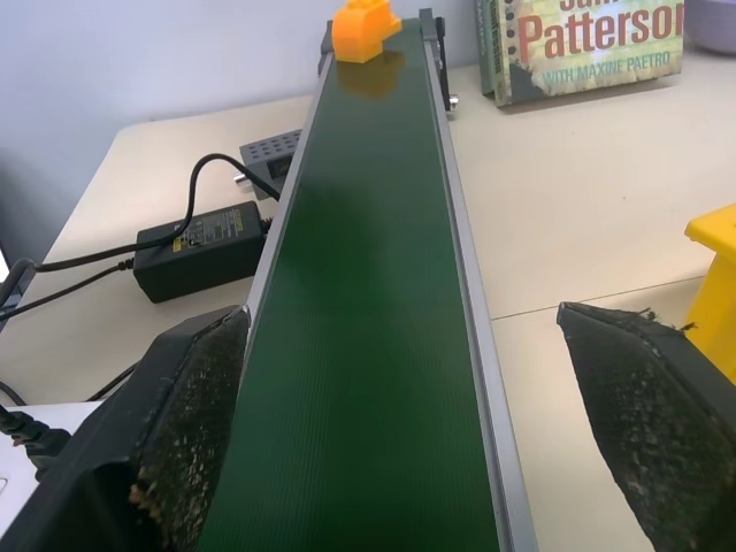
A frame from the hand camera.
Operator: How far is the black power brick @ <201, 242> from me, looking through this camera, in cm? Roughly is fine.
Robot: Maybe 31 cm.
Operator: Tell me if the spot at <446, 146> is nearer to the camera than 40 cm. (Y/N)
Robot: Y.
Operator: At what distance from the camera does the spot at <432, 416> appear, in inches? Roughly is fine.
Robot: The depth is 5 in.
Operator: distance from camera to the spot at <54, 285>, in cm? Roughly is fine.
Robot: The depth is 34 cm.
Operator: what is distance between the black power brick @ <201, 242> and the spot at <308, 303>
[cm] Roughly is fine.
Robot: About 16 cm apart.
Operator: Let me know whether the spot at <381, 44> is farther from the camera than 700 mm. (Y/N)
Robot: N.
